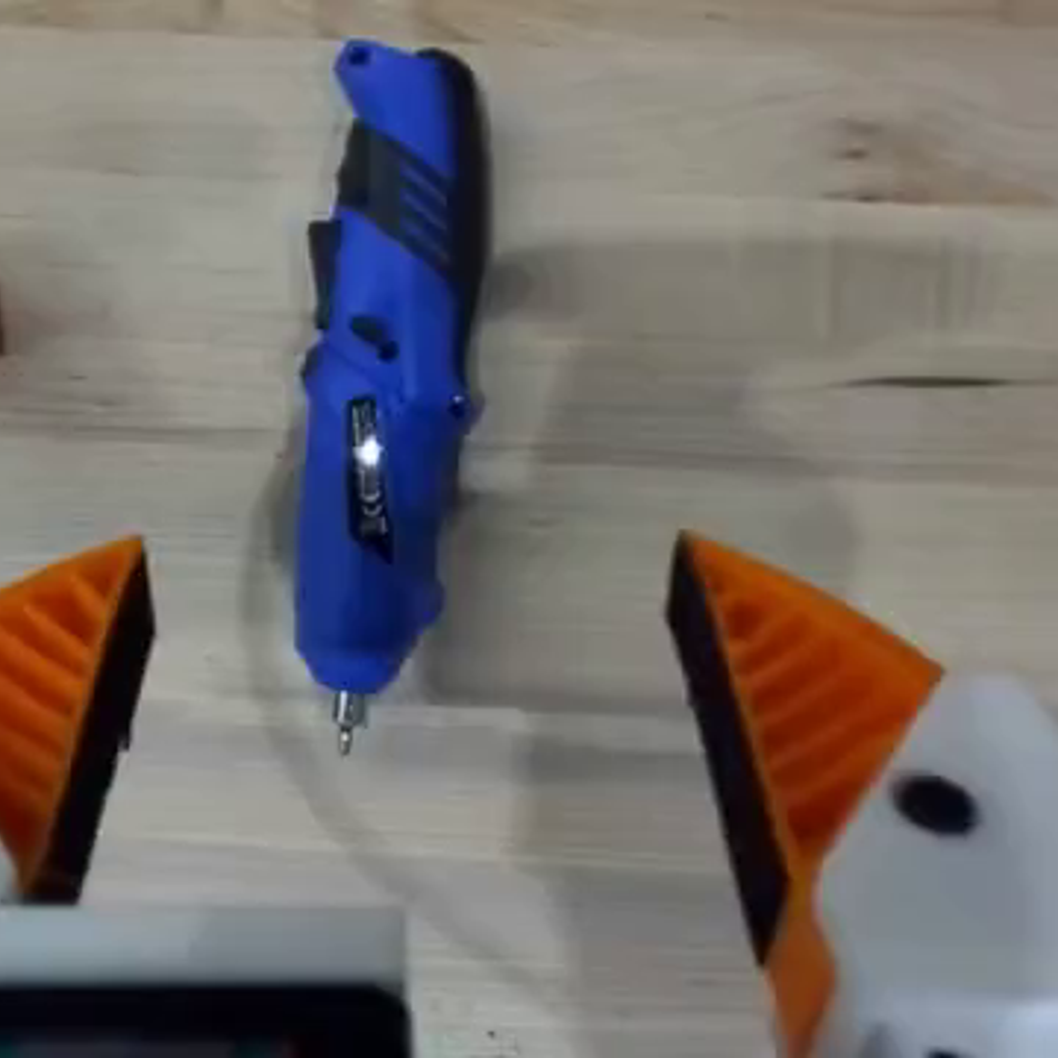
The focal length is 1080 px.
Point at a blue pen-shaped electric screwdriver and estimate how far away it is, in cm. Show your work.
Position in the image: (398, 245)
Edge pixels: (306, 393), (476, 403)
Size in pixels = √((476 - 306)² + (403 - 393)²) = 170 px
Actual size ≈ 5.4 cm
Depth = focal length · actual size / size in pixels = 1080 · 5.4 / 170 = 34.3 cm
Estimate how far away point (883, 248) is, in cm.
35.7
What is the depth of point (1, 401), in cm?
37.5
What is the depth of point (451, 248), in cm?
32.9
